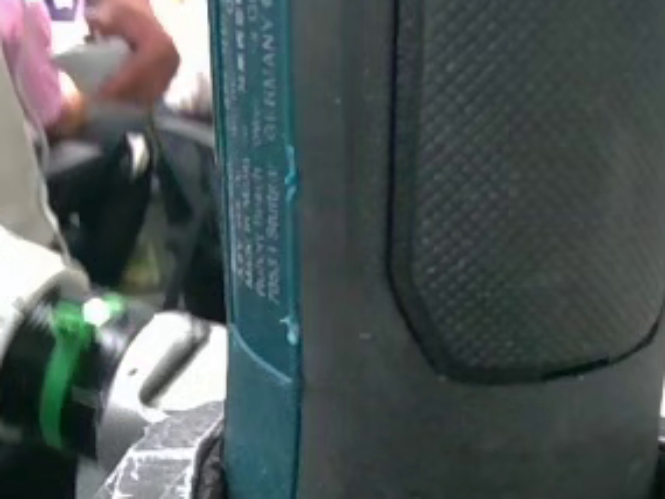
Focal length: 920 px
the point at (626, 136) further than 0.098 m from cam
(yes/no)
no
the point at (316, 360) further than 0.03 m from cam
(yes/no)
yes
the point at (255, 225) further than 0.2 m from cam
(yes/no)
no
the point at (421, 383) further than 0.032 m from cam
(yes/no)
yes
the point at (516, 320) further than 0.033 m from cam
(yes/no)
yes
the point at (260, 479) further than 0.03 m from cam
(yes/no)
yes
